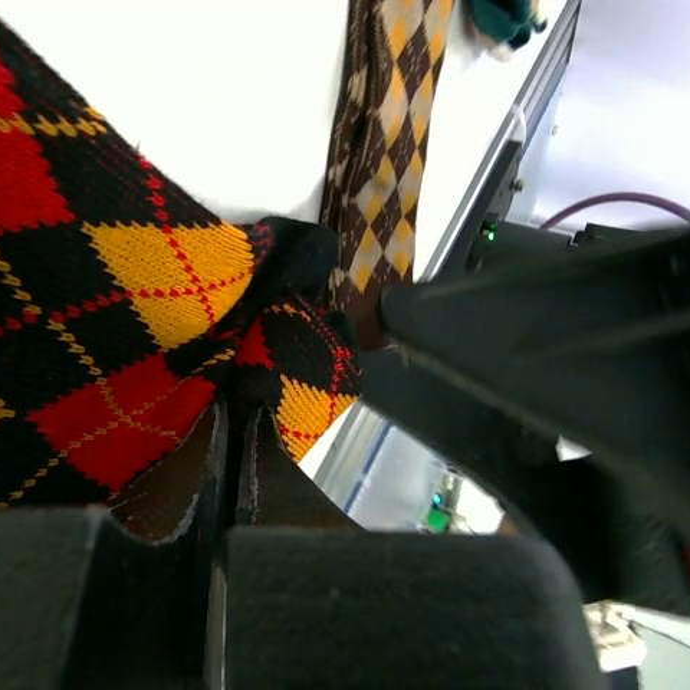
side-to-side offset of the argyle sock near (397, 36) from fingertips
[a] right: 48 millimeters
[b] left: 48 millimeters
a
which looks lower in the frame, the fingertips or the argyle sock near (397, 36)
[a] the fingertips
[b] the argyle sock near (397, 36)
a
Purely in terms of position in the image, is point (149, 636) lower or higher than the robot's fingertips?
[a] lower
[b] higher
a
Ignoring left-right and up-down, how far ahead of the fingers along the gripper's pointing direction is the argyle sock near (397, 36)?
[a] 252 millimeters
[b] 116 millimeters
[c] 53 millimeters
b
